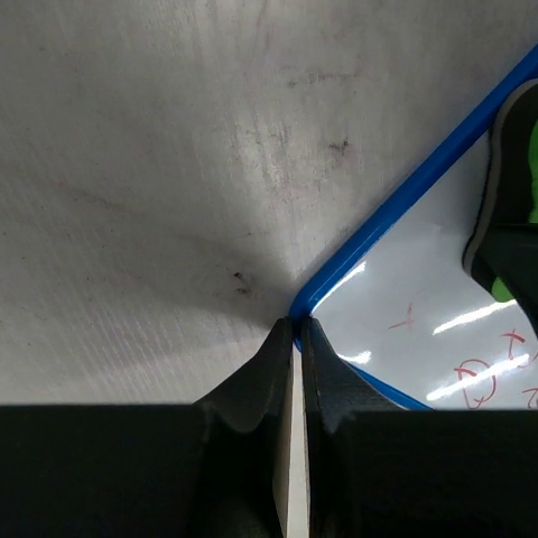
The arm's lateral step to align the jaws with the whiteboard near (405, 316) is 44 mm right.
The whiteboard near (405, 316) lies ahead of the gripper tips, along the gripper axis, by 13 mm.
